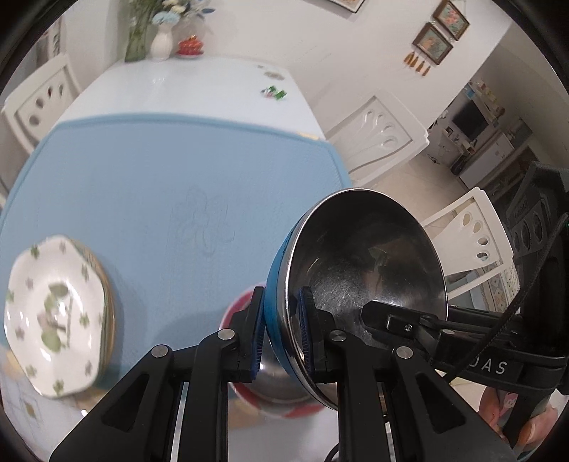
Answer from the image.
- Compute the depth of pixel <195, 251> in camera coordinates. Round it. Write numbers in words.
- Twenty-six centimetres
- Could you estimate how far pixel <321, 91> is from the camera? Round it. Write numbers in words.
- Eighty-eight centimetres
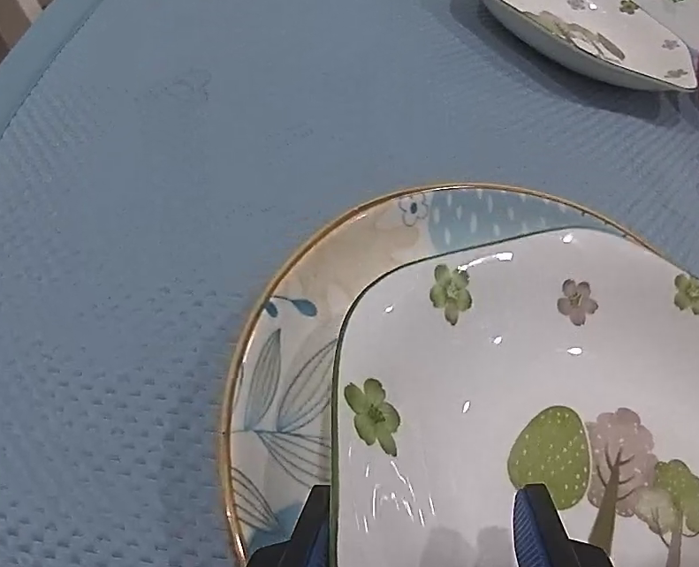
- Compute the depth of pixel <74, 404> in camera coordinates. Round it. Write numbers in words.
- Fifteen centimetres
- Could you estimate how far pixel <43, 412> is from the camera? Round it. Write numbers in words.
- Fourteen centimetres
